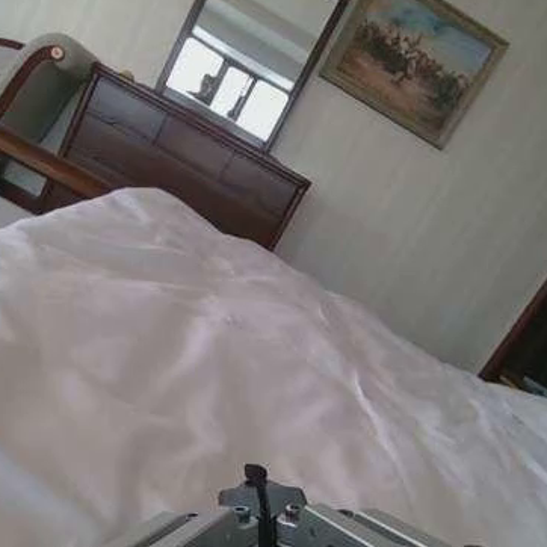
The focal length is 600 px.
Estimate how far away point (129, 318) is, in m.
0.514
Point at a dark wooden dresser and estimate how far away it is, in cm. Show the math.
Position in the image: (129, 135)
Opposite edges: (77, 109), (288, 220)
Span in the image = √((288 − 77)² + (220 − 109)²) = 238 px
Real span ≈ 113.1 cm
Distance from the camera = focal length × real span ÷ span in the image = 600 × 113.1 ÷ 238 = 285.1 cm
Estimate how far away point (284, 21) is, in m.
3.075
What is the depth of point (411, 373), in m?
1.070
